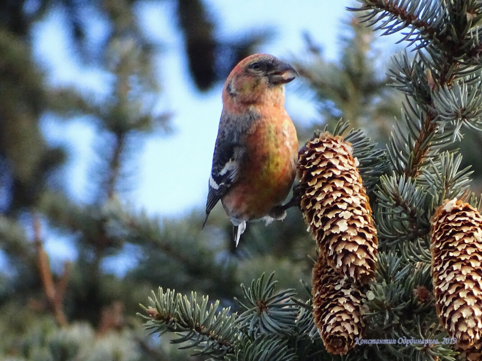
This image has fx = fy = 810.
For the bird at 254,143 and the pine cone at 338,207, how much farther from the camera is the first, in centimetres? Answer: About 16.8 cm
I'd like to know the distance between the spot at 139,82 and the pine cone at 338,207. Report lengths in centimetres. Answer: About 39.2 cm
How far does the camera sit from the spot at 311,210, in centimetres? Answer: About 46.2 cm
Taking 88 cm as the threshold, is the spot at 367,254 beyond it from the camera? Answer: No
